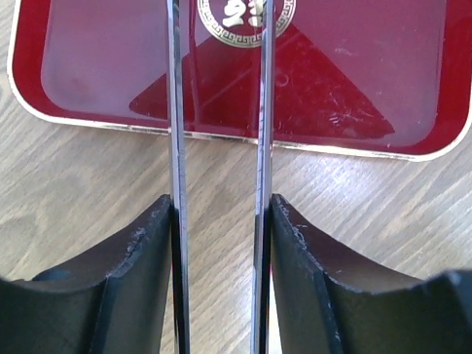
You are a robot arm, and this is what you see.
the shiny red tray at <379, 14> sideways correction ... right 3 inches
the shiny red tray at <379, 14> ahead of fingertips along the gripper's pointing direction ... 4 inches
